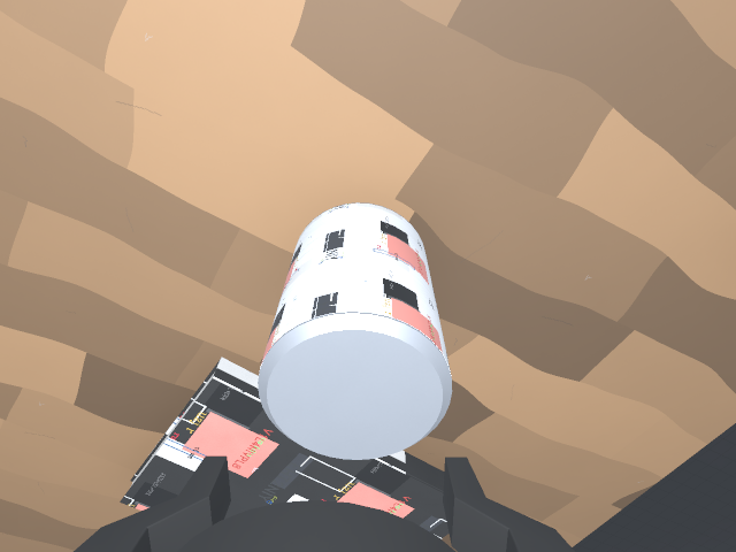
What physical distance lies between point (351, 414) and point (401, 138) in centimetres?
13.6

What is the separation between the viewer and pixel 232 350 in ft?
1.020

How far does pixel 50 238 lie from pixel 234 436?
0.163 metres

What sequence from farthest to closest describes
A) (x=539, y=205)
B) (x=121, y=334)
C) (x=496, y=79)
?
(x=121, y=334) > (x=539, y=205) > (x=496, y=79)

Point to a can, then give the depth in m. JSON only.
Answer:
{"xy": [357, 338], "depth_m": 0.168}

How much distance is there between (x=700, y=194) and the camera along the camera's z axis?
0.257m

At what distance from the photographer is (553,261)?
0.277 m

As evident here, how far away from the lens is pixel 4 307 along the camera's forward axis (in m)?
0.295

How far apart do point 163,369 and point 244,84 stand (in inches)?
7.54

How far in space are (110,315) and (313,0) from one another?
0.703 feet

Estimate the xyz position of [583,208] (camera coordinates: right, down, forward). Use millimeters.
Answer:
(116, -36, 261)

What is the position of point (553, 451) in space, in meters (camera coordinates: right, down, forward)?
(0.136, 0.128, 0.357)

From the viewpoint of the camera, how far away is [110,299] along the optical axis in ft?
0.958

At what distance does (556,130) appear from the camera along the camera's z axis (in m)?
0.240

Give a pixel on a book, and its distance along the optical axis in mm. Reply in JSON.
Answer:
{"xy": [277, 460], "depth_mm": 335}

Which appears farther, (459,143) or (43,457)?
(43,457)

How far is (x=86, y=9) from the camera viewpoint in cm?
21.5

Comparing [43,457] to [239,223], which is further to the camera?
[43,457]

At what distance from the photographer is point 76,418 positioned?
34.2 centimetres
